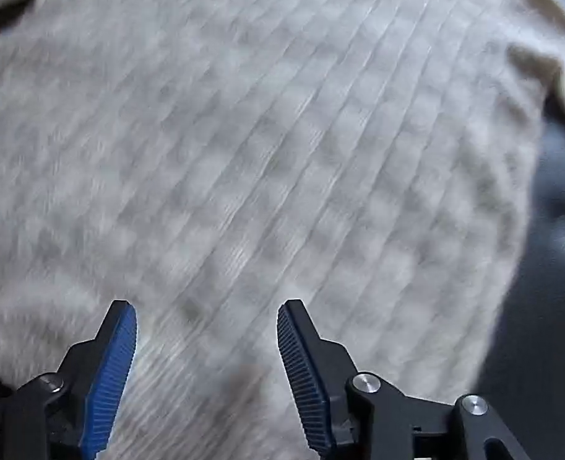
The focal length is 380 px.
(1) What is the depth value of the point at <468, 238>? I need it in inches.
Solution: About 6 inches
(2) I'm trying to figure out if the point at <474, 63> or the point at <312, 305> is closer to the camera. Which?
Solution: The point at <312, 305>
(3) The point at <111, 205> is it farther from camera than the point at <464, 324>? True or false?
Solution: True
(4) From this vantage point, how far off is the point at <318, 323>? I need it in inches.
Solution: About 5 inches
